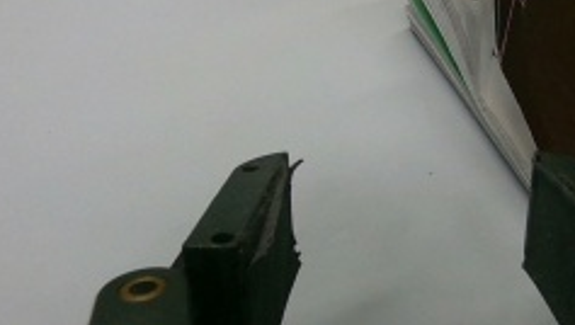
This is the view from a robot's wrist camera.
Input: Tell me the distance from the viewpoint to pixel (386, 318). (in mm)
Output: 120 mm
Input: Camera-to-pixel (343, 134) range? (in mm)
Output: 161 mm
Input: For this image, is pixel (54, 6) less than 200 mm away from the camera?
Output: No
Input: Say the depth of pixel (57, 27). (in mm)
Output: 232 mm
